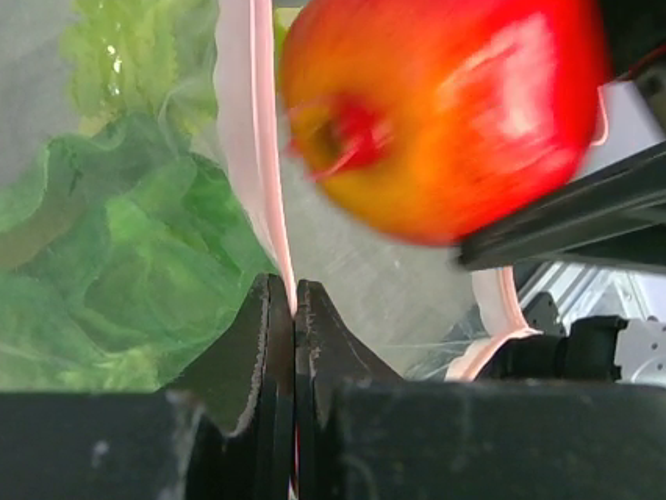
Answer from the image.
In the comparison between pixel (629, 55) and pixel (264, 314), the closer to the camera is pixel (264, 314).
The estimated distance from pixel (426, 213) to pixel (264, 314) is 4.4 cm.
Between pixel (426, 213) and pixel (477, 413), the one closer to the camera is pixel (477, 413).
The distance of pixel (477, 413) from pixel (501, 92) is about 10.3 cm.
